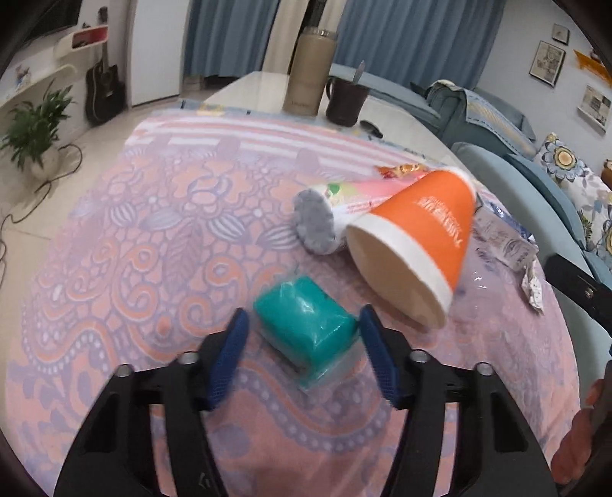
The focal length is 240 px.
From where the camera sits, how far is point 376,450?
0.094 m

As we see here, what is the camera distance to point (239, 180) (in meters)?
0.215

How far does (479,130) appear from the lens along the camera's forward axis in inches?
31.97

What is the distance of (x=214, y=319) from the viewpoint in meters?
0.126

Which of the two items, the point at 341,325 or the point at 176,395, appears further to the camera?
the point at 341,325

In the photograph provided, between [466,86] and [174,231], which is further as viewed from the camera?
[466,86]

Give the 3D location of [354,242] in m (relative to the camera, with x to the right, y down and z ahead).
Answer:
(0.030, -0.007, 0.145)

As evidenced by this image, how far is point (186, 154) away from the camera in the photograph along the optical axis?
0.228 metres

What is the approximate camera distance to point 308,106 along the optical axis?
378 mm

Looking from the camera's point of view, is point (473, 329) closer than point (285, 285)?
No

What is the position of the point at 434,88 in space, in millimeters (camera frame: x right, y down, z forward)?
(784, -1008, 1018)

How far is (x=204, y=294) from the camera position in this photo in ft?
0.441

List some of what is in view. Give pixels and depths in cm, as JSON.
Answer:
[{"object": "grey cap", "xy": [318, 221], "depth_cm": 15.6}, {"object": "teal wrapped packet", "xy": [306, 323], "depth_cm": 10.8}, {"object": "orange paper cup", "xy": [416, 245], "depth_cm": 12.5}]

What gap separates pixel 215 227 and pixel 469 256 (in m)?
0.272

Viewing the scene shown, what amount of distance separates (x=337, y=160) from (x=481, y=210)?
0.194m

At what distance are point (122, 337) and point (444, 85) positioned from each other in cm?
158.5

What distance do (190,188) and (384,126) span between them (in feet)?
1.649

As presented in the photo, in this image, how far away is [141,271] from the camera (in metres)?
0.131
